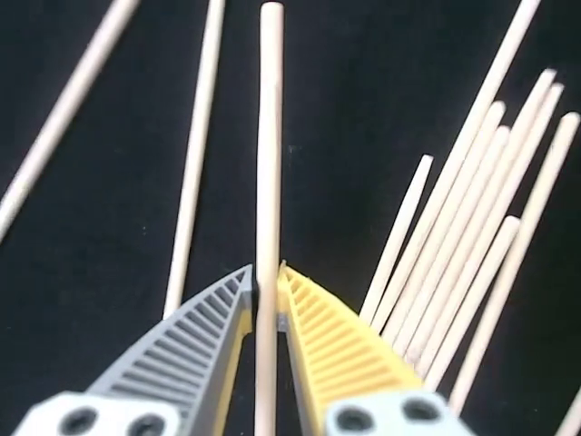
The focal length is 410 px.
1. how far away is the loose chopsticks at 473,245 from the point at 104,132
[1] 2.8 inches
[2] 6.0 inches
2
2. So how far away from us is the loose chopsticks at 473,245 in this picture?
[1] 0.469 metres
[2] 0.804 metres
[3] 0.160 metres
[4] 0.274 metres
3
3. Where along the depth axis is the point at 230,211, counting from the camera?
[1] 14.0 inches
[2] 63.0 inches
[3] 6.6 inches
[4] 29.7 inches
3
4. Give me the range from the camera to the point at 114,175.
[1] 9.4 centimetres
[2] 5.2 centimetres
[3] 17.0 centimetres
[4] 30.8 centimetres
3
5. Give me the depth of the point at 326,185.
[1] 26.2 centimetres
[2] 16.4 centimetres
2
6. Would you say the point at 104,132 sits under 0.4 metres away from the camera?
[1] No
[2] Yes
2
